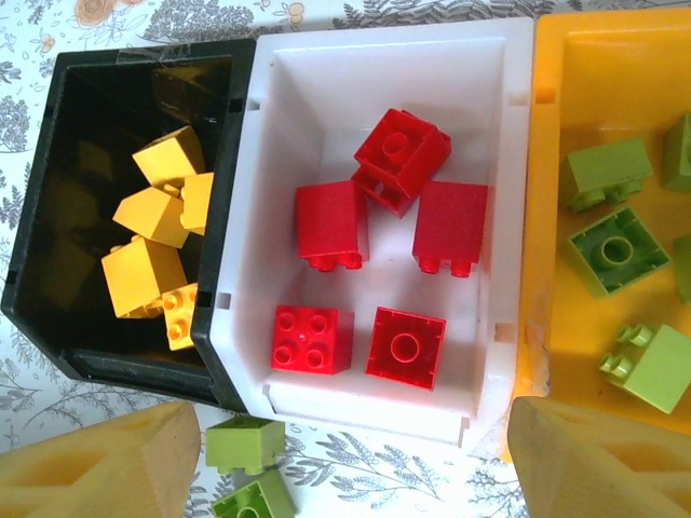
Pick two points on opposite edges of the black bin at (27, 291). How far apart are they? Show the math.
True span ≈ 18.1 cm
Edge pixels: (122, 385), (131, 51)
Apparent span = √((131 − 122)² + (385 − 51)²) = 334 px
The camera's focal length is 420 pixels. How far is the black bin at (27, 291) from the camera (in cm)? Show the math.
Distance from the camera = focal length × true span / apparent span = 420 × 18.1 / 334 = 22.8 cm
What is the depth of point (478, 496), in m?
0.211
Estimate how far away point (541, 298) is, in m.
0.146
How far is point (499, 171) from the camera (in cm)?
15.8
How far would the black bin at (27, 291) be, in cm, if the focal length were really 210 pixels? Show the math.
Distance from the camera = focal length × true span / apparent span = 210 × 18.1 / 334 = 11.4 cm
